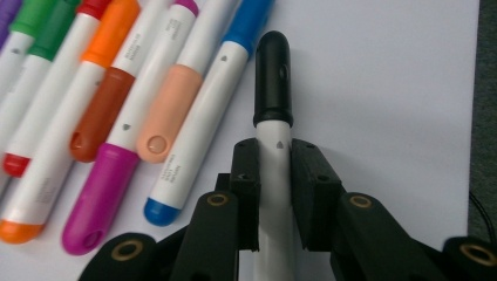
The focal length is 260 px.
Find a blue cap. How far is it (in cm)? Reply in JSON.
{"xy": [247, 25], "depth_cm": 13.3}
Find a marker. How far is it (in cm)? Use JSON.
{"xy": [171, 189], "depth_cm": 11.0}
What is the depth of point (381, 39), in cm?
13.5
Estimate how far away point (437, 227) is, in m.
0.108
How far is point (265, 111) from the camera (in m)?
0.095
